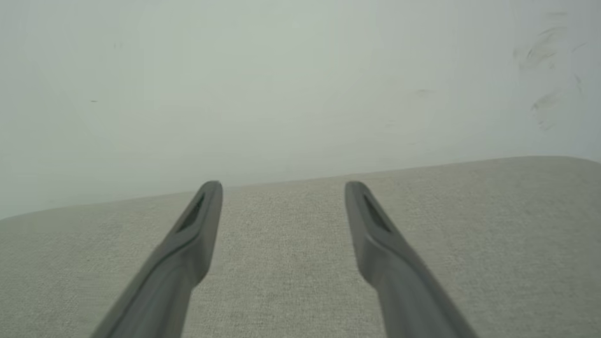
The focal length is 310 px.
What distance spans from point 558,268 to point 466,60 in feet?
1.301

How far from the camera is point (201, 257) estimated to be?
0.085 m

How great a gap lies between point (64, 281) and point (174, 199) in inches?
7.94

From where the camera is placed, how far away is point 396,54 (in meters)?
0.560

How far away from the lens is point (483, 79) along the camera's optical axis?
0.570 metres

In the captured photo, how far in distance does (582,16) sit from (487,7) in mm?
157

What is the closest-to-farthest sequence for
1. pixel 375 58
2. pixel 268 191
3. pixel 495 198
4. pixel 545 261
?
1. pixel 545 261
2. pixel 495 198
3. pixel 268 191
4. pixel 375 58

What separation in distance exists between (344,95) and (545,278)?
0.420 m

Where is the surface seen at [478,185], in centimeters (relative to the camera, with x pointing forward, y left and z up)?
(41.5, -23.0, -2.1)

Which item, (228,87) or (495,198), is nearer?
(495,198)

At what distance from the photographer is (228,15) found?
545 mm

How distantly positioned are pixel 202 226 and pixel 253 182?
0.611 m

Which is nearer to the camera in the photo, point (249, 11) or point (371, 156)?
point (249, 11)

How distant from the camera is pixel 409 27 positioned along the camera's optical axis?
1.772 feet

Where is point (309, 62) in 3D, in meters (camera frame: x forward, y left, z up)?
(0.574, -0.015, 0.196)

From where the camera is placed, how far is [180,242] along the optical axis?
0.081 m

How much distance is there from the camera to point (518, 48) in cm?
54.3

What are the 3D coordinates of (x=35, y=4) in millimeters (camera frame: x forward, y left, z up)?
(552, 510, 318)

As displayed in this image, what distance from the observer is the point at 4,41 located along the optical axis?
586 millimetres

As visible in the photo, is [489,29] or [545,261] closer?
[545,261]

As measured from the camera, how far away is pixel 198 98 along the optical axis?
61.5cm

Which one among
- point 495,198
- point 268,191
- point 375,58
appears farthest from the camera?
point 375,58
